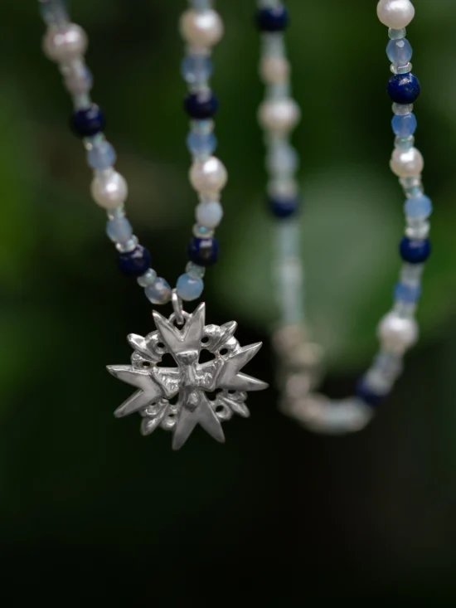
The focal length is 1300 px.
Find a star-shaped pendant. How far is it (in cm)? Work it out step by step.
Location: (187, 378)
Opposite edges: (116, 410), (260, 347)
Span in pixels = sqrt((260 - 116)^2 + (410 - 347)^2) = 157 px
Real span: about 1.9 cm
Depth = focal length * real span / span in pixels = 1300 * 1.9 / 157 = 15.7 cm
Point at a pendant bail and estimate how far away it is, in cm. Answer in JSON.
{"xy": [177, 308], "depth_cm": 15.4}
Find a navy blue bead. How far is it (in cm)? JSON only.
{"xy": [201, 104], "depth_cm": 15.7}
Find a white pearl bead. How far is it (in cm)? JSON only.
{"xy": [65, 43], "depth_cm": 15.3}
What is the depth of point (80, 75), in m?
0.15
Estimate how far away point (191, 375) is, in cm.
15.5
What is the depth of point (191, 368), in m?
0.15
